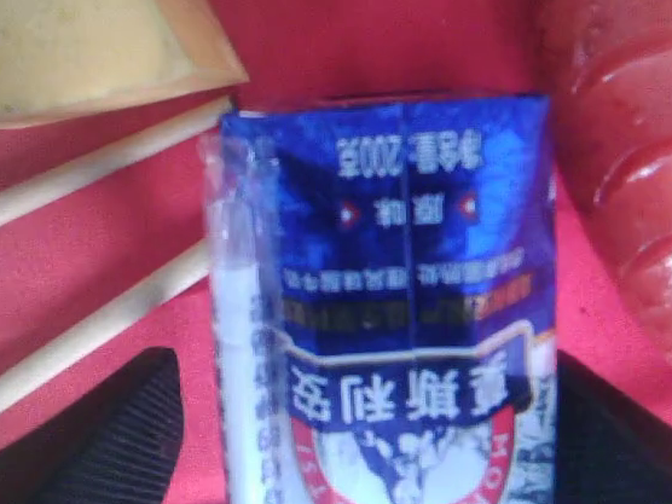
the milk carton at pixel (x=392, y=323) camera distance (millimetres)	81
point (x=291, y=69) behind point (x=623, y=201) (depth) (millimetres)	21
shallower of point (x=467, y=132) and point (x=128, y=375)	point (x=467, y=132)
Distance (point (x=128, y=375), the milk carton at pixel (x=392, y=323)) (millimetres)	50
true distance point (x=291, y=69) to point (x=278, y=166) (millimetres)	49
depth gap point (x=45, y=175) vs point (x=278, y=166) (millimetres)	50
